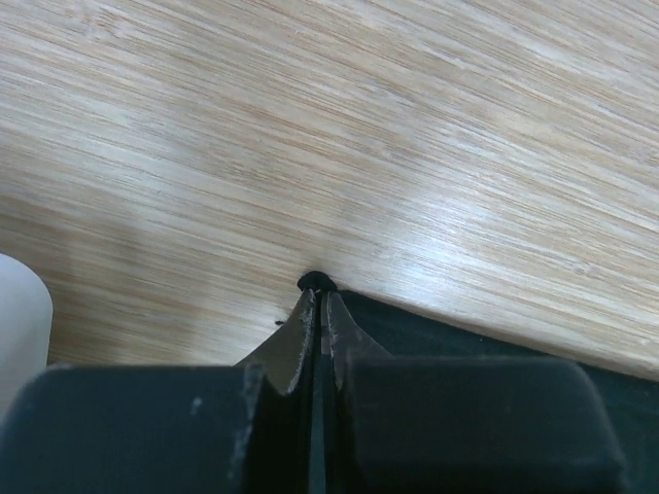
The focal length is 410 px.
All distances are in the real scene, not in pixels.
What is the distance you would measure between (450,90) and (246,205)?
0.253ft

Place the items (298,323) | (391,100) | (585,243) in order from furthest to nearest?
(585,243) → (391,100) → (298,323)

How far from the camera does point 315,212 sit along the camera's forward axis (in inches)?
5.56

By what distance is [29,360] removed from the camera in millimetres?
117

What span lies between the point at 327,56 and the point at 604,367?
0.572 ft

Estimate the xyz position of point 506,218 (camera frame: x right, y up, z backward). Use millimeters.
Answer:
(64, 11, -147)

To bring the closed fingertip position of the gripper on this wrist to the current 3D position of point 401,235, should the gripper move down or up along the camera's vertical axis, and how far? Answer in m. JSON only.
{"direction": "up", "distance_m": 0.023}

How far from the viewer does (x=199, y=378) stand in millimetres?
33

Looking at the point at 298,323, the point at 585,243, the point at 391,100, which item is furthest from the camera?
the point at 585,243

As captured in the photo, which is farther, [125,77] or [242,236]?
[242,236]

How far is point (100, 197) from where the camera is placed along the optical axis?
0.134m

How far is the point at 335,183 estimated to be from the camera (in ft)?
0.453

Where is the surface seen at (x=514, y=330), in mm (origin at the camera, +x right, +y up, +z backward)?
(76, -34, -166)

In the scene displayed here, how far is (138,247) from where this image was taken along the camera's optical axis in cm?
14.1

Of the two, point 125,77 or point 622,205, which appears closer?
point 125,77

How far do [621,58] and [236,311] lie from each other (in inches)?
6.20

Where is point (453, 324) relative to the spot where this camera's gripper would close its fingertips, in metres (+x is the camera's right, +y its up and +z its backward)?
(0.053, -0.012, -0.014)

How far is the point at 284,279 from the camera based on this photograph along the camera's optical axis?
15.0 centimetres

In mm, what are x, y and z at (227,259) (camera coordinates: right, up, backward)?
(-37, -4, -145)

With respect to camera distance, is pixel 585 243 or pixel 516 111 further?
pixel 585 243

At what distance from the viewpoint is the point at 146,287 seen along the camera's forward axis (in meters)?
0.147

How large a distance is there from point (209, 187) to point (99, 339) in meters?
0.075

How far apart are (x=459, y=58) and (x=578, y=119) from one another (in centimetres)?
4.7

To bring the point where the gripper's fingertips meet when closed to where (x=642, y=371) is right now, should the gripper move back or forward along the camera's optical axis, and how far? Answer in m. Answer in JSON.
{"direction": "forward", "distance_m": 0.030}

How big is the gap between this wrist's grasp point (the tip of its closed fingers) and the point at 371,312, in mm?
21

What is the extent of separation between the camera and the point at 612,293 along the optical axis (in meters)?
0.163

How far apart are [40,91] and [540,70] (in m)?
0.156
